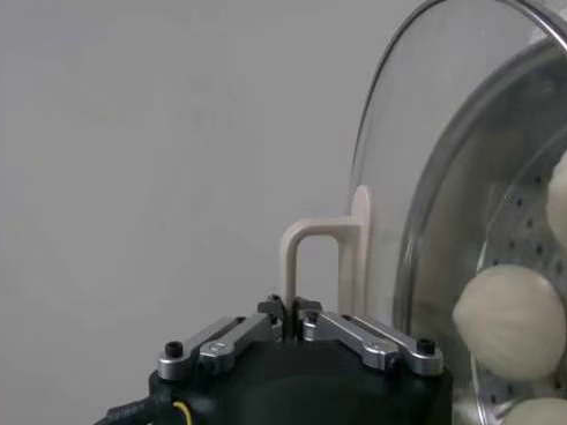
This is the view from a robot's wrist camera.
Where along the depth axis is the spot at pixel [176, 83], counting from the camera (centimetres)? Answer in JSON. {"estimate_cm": 51.1}
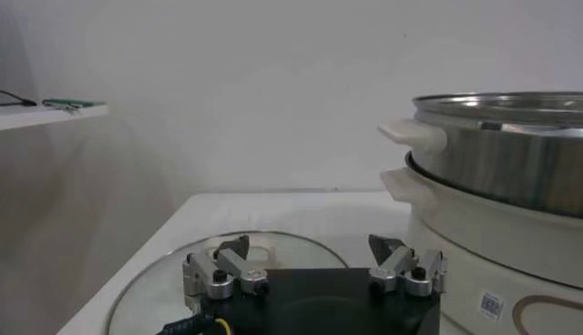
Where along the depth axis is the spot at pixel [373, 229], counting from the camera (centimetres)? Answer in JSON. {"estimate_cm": 50.3}
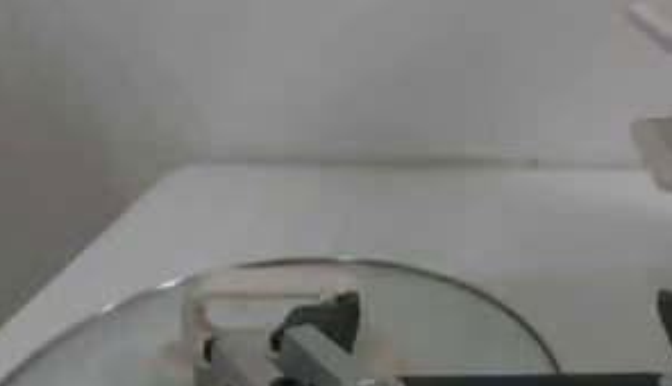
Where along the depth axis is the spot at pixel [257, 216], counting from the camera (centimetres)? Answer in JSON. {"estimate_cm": 60.2}
